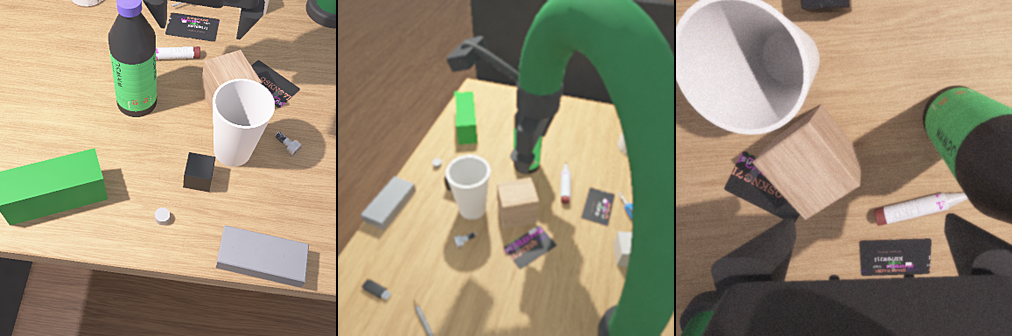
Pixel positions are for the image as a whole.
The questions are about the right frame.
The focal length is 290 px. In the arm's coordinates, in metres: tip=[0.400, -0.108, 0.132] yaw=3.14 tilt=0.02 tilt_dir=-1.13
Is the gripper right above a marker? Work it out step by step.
Marker: at (917, 207)
Spot straight below the gripper: (869, 152)
Error right in the picture ~ 0.050 m
Error up in the picture ~ -0.057 m
Picture right, in the arm's axes = (cos(yaw), sin(yaw)) = (cos(3.14), sin(3.14)) = (-1.000, 0.002)
Picture up, in the arm's axes = (-sin(yaw), cos(yaw)) = (-0.002, -1.000)
Move = error right * picture right + error up * picture up = 0.050 * (-1.000, 0.002) + (-0.057) * (-0.002, -1.000) = (-0.050, 0.057) m
New position = tip + move = (0.400, -0.108) + (-0.050, 0.057) = (0.350, -0.051) m
Length of the move = sqrt((-0.050)**2 + 0.057**2) = 0.076 m
Lined up (within 0.02 m)? 0.076 >= 0.02, so no
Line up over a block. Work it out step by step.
Block: at (812, 163)
Spot straight below the gripper: (869, 152)
Error right in the picture ~ -0.045 m
Error up in the picture ~ 0.019 m, after correcting for the viewing angle (in raw pixels, the point is below the landing spot)
Picture right, in the arm's axes = (cos(yaw), sin(yaw)) = (cos(3.14), sin(3.14)) = (-1.000, 0.002)
Picture up, in the arm's axes = (-sin(yaw), cos(yaw)) = (-0.002, -1.000)
Move = error right * picture right + error up * picture up = -0.045 * (-1.000, 0.002) + 0.019 * (-0.002, -1.000) = (0.045, -0.019) m
New position = tip + move = (0.400, -0.108) + (0.045, -0.019) = (0.445, -0.127) m
Length of the move = sqrt(0.045**2 + (-0.019)**2) = 0.049 m
Lined up before moving (within 0.02 m)? 0.049 >= 0.02, so no
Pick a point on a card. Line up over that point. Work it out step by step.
Card: at (758, 188)
Spot straight below the gripper: (869, 152)
Error right in the picture ~ -0.122 m
Error up in the picture ~ -0.039 m
Picture right, in the arm's axes = (cos(yaw), sin(yaw)) = (cos(3.14), sin(3.14)) = (-1.000, 0.002)
Picture up, in the arm's axes = (-sin(yaw), cos(yaw)) = (-0.002, -1.000)
Move = error right * picture right + error up * picture up = -0.122 * (-1.000, 0.002) + (-0.039) * (-0.002, -1.000) = (0.122, 0.039) m
New position = tip + move = (0.400, -0.108) + (0.122, 0.039) = (0.522, -0.069) m
Length of the move = sqrt(0.122**2 + 0.039**2) = 0.128 m
Lined up before moving (within 0.02 m)? 0.128 >= 0.02, so no
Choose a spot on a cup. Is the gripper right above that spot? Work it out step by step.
Cup: at (743, 63)
Spot straight below the gripper: (869, 152)
Error right in the picture ~ -0.098 m
Error up in the picture ~ 0.095 m
Picture right, in the arm's axes = (cos(yaw), sin(yaw)) = (cos(3.14), sin(3.14)) = (-1.000, 0.002)
Picture up, in the arm's axes = (-sin(yaw), cos(yaw)) = (-0.002, -1.000)
Move = error right * picture right + error up * picture up = -0.098 * (-1.000, 0.002) + 0.095 * (-0.002, -1.000) = (0.098, -0.095) m
New position = tip + move = (0.400, -0.108) + (0.098, -0.095) = (0.498, -0.203) m
Length of the move = sqrt(0.098**2 + (-0.095)**2) = 0.136 m
Lined up (within 0.02 m)? 0.136 >= 0.02, so no
